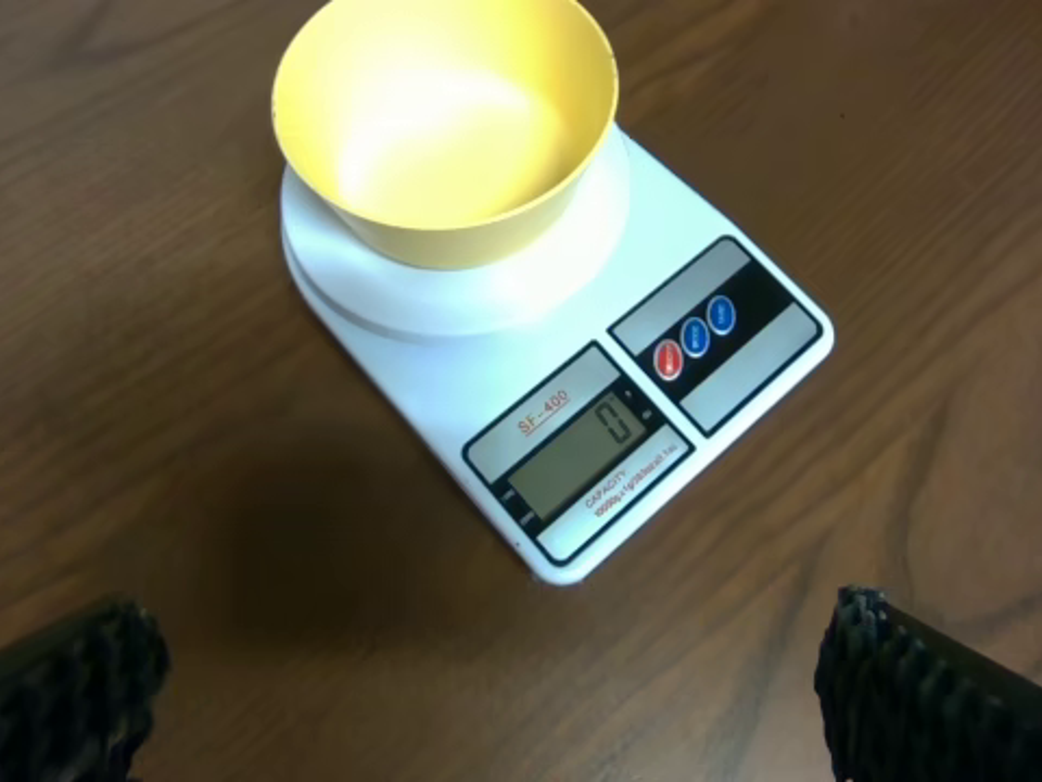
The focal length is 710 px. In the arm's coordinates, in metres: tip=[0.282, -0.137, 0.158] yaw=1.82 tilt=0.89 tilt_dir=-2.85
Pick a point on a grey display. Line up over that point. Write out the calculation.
Grey display: pixel (604, 433)
Where the gripper would land: (519, 686)
Error right in the picture ≈ 0.032 m
Error up in the picture ≈ 0.086 m
Picture right, in the arm's axes = (cos(yaw), sin(yaw)) = (cos(1.82), sin(1.82)) = (-0.247, 0.969)
Picture up, in the arm's axes = (-sin(yaw), cos(yaw)) = (-0.969, -0.247)
Move = error right × picture right + error up × picture up = 0.032 × (-0.247, 0.969) + 0.086 × (-0.969, -0.247) = (-0.091, 0.010) m
Goal = tip + move = (0.282, -0.137) + (-0.091, 0.010) = (0.191, -0.127) m
Distance to move = √((-0.091)² + 0.010²) = 0.092 m
Already lined up (within 0.02 m)? 0.092 ≥ 0.02, so no
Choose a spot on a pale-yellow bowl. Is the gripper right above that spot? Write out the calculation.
Pale-yellow bowl: pixel (443, 96)
Where the gripper would land: (519, 686)
Error right in the picture ≈ -0.028 m
Error up in the picture ≈ 0.223 m
Picture right, in the arm's axes = (cos(yaw), sin(yaw)) = (cos(1.82), sin(1.82)) = (-0.247, 0.969)
Picture up, in the arm's axes = (-sin(yaw), cos(yaw)) = (-0.969, -0.247)
Move = error right × picture right + error up × picture up = -0.028 × (-0.247, 0.969) + 0.223 × (-0.969, -0.247) = (-0.209, -0.082) m
Goal = tip + move = (0.282, -0.137) + (-0.209, -0.082) = (0.073, -0.219) m
Distance to move = √((-0.209)² + (-0.082)²) = 0.225 m
Lined up (within 0.02 m)? 0.225 ≥ 0.02, so no
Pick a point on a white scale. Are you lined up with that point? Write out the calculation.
White scale: pixel (580, 361)
Where the gripper would land: (519, 686)
Error right in the picture ≈ 0.025 m
Error up in the picture ≈ 0.113 m
Picture right, in the arm's axes = (cos(yaw), sin(yaw)) = (cos(1.82), sin(1.82)) = (-0.247, 0.969)
Picture up, in the arm's axes = (-sin(yaw), cos(yaw)) = (-0.969, -0.247)
Move = error right × picture right + error up × picture up = 0.025 × (-0.247, 0.969) + 0.113 × (-0.969, -0.247) = (-0.116, -0.004) m
Goal = tip + move = (0.282, -0.137) + (-0.116, -0.004) = (0.166, -0.141) m
Distance to move = √((-0.116)² + (-0.004)²) = 0.116 m
Lined up (within 0.02 m)? 0.116 ≥ 0.02, so no
